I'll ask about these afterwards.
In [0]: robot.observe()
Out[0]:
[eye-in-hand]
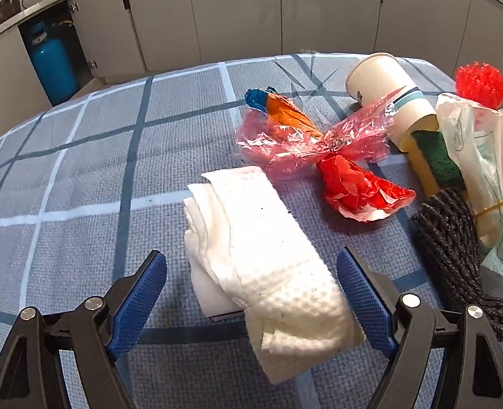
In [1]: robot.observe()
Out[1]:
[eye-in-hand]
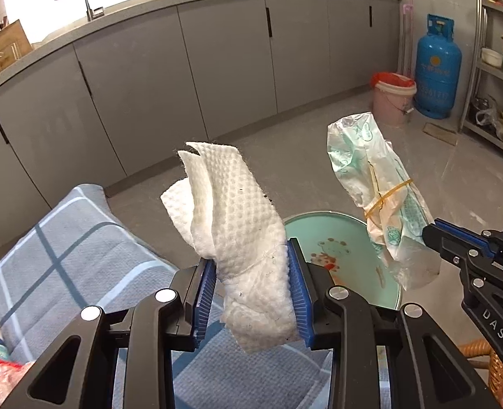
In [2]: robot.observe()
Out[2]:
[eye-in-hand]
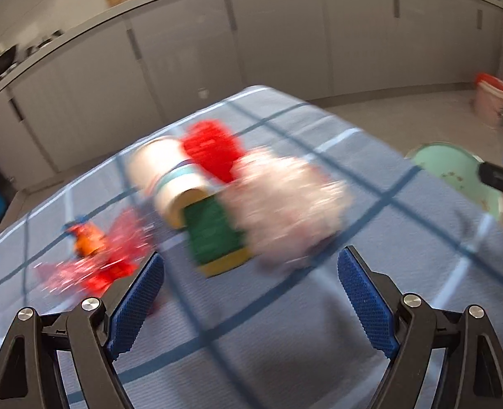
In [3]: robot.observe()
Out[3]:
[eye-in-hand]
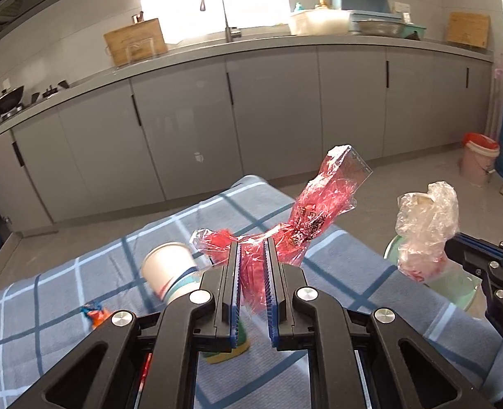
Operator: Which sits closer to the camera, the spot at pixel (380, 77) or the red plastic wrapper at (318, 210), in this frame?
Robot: The red plastic wrapper at (318, 210).
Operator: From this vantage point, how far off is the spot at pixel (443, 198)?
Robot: 163 millimeters.
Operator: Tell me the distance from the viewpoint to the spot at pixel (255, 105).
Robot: 1091 millimeters.
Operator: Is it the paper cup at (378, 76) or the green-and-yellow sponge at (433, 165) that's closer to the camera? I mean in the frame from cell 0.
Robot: The green-and-yellow sponge.
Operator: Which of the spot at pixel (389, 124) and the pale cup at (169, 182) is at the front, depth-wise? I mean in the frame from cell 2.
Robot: The pale cup at (169, 182).
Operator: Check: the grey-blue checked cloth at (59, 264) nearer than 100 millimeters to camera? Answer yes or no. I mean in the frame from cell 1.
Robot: No.
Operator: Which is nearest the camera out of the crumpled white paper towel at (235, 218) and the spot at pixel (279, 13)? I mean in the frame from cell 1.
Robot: The crumpled white paper towel at (235, 218).
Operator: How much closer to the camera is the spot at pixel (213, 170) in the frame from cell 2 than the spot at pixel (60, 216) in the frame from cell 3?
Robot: 1058 millimeters.
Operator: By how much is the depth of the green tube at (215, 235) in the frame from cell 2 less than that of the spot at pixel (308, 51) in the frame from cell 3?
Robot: 760 millimeters.
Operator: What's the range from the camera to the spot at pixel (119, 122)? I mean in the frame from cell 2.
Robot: 1115 millimeters.
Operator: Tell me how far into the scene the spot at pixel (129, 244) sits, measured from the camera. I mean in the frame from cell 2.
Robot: 208 millimeters.
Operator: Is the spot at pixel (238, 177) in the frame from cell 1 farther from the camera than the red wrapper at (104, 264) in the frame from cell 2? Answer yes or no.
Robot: No.
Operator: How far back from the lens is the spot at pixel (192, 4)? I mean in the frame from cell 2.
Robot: 772 millimeters.
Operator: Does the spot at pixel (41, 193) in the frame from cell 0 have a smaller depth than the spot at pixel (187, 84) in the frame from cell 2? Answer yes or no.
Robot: Yes.
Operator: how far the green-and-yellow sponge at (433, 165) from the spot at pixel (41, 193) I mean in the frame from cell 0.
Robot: 370 millimeters.
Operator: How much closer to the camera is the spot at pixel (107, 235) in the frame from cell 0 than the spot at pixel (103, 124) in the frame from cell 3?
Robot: 834 millimeters.
